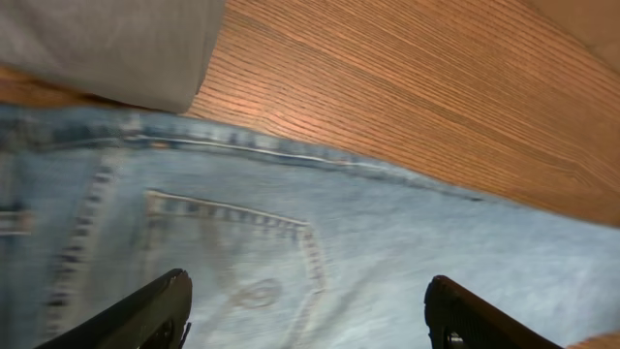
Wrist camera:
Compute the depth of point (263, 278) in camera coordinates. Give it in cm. ~24.6cm
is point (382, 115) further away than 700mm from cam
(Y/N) N
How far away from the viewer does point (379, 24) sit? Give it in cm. ~28.3cm
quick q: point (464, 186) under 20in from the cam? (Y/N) Y
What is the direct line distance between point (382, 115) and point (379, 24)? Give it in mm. ~82mm
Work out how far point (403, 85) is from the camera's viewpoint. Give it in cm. ~29.8cm
